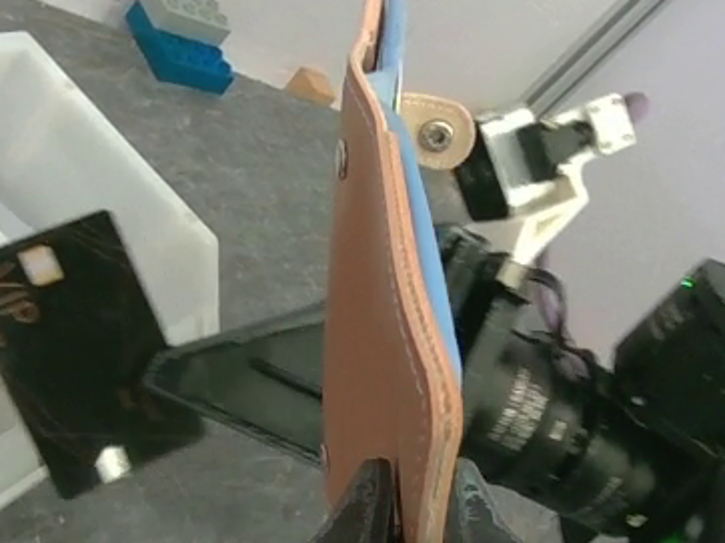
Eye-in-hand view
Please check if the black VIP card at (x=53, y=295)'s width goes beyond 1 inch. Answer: yes
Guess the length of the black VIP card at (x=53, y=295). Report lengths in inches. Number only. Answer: 3.3
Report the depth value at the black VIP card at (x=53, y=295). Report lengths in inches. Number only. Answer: 11.1
